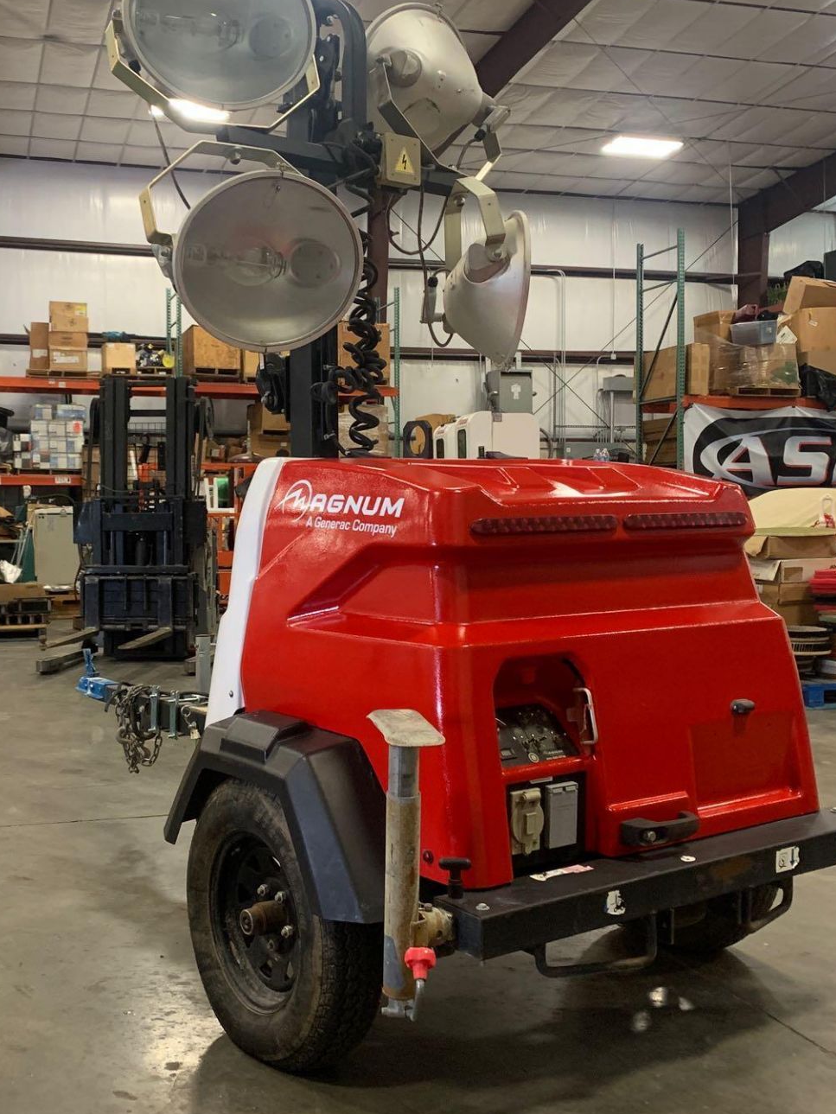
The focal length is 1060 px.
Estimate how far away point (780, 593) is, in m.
6.87
